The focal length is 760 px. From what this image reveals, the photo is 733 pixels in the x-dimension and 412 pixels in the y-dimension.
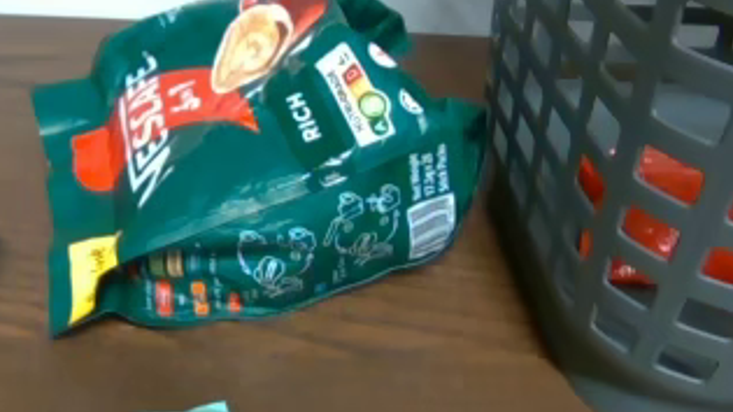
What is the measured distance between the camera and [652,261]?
0.256 meters

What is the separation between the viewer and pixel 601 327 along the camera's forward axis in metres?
0.293

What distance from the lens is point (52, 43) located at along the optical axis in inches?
21.46

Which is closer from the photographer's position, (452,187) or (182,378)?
(182,378)

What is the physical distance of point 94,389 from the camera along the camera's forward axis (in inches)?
11.50

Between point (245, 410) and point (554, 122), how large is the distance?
0.564 feet

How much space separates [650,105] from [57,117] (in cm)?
32.1

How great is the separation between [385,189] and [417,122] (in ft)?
0.101

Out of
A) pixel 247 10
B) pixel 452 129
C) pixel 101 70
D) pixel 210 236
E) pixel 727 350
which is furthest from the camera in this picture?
pixel 101 70

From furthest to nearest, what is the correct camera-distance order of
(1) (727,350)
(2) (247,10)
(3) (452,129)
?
1. (2) (247,10)
2. (3) (452,129)
3. (1) (727,350)

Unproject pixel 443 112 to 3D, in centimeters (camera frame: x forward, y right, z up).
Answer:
(33.2, 3.1, 4.0)

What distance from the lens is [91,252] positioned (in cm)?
32.6

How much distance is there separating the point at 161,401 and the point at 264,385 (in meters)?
0.042

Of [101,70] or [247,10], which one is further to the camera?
[101,70]

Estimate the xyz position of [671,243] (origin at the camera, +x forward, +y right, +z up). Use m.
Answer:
(0.263, 0.097, -0.012)

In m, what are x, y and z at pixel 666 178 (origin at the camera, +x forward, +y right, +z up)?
(0.253, 0.092, 0.009)

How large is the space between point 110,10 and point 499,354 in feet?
1.395

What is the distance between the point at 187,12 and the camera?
1.326 ft

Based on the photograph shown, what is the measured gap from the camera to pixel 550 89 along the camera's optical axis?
1.028 ft

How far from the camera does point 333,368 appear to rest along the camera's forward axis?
0.321 metres

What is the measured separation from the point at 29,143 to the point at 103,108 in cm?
5.7

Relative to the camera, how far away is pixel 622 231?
262mm
